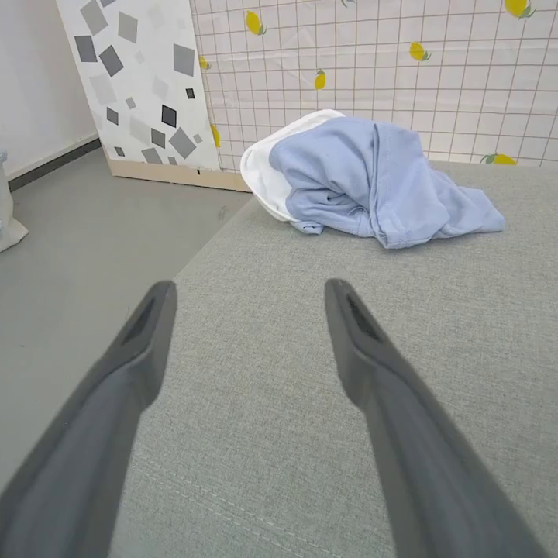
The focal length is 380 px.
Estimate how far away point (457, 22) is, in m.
0.787
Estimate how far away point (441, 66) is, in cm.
84.6
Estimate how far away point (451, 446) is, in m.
0.060
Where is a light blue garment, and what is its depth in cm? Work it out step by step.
Pixel: (369, 191)
Endpoints: (270, 163), (492, 205)
Size in pixels = sqrt((492 - 270)^2 + (205 - 163)^2) = 226 px
True size ≈ 22.2 cm
Depth = focal length * true size / size in pixels = 380 * 22.2 / 226 = 37.3 cm
